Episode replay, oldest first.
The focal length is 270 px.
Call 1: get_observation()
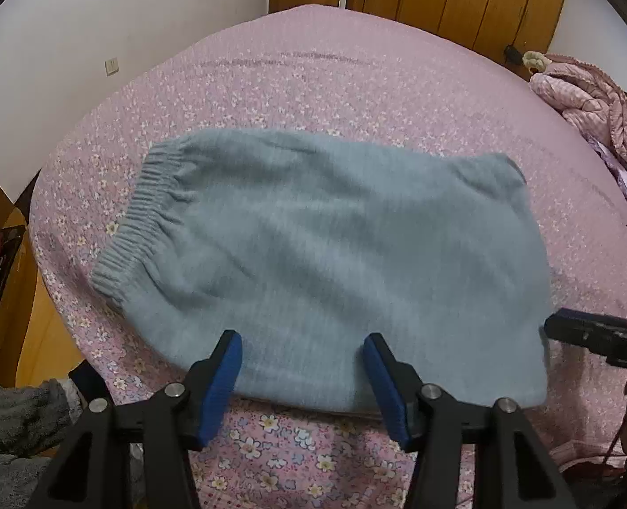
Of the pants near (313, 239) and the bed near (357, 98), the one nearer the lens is the pants.
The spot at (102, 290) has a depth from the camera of 0.112 m.
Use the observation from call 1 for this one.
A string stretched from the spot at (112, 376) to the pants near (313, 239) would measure 0.152 m.
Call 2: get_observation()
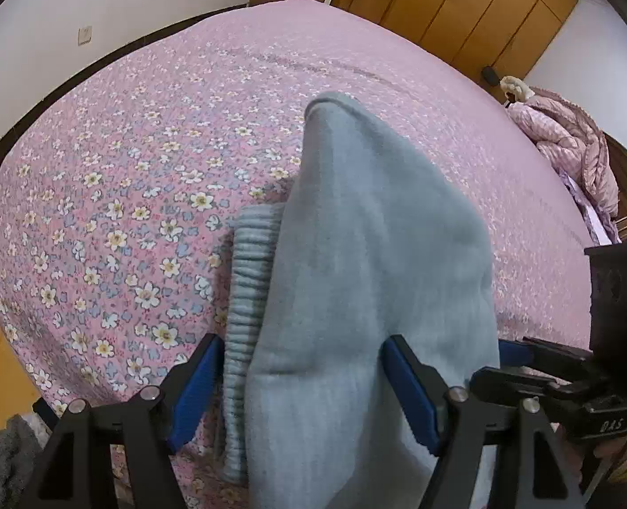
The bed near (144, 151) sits 0.128 m from the camera.
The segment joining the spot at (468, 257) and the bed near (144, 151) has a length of 0.191 m.
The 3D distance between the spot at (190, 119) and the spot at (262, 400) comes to 0.169 m.
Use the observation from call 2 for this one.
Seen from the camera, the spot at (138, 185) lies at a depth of 0.117 m.
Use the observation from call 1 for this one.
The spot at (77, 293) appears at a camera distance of 0.147 m.
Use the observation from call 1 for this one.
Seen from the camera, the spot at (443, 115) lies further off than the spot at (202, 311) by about 0.156 m.
